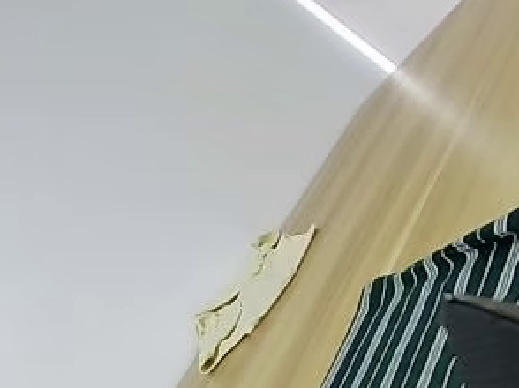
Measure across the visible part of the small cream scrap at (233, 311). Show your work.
Physical size ≈ 21.8 cm
Opposite edges: (196, 356), (299, 233)
Apparent size = √((299 − 196)² + (356 − 233)²) = 160 px
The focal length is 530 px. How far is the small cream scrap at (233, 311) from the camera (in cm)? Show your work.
Depth = focal length × physical size ÷ apparent size = 530 × 21.8 ÷ 160 = 72.2 cm
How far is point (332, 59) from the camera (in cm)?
97.4
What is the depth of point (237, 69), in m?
0.90
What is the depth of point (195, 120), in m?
0.85
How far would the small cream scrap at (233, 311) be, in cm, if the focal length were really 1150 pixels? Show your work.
Depth = focal length × physical size ÷ apparent size = 1150 × 21.8 ÷ 160 = 156.7 cm
